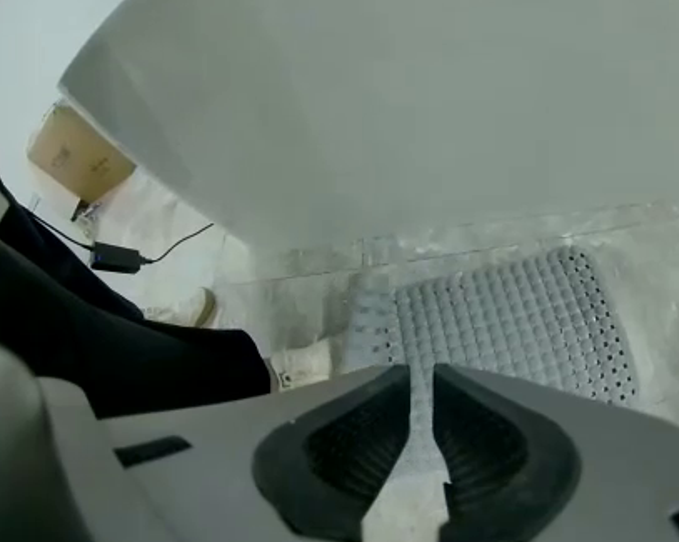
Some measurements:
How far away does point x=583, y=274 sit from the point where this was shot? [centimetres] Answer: Roughly 36.1 cm.
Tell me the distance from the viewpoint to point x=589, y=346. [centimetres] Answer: Roughly 32.2 cm.
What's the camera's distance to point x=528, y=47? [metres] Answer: Roughly 0.148 m.
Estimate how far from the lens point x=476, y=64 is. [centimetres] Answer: Roughly 18.5 cm.
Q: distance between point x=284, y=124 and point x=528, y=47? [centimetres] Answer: Roughly 30.1 cm.
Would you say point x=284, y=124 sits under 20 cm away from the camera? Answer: No.
